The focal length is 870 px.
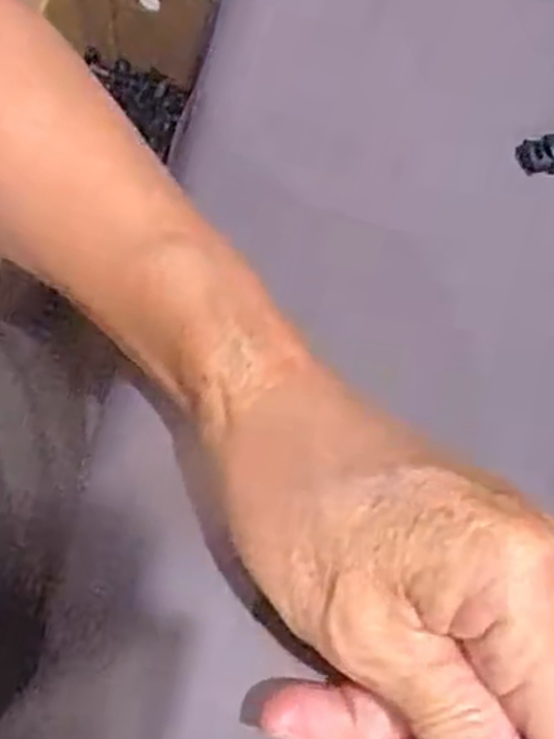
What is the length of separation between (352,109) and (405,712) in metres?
1.054

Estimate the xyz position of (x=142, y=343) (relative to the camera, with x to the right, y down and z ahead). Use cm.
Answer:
(-3.7, -0.7, 23.9)

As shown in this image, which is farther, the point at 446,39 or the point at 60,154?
the point at 446,39

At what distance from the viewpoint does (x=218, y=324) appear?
0.219 meters

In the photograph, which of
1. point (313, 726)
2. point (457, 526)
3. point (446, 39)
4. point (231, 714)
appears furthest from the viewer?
point (446, 39)

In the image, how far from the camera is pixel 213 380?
21.9 cm

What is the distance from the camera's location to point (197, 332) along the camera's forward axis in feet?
0.722

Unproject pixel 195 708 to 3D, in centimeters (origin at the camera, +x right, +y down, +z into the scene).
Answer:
(-2.1, 8.9, 24.0)

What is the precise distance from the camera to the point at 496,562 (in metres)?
0.190

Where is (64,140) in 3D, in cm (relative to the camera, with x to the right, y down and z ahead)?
(-6.2, -6.7, 25.0)

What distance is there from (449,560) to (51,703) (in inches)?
4.79

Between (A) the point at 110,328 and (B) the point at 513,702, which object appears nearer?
(B) the point at 513,702

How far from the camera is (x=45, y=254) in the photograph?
0.260 metres

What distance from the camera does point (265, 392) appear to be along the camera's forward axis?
0.696 ft

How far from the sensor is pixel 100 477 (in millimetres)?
262

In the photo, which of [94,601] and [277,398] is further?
[94,601]

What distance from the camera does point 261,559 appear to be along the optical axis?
0.682ft

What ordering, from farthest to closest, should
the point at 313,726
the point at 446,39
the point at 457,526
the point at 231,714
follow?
the point at 446,39, the point at 231,714, the point at 313,726, the point at 457,526

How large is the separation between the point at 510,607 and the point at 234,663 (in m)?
0.087

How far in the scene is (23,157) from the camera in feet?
0.844

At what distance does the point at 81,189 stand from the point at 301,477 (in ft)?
0.354

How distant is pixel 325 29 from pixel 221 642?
3.074ft
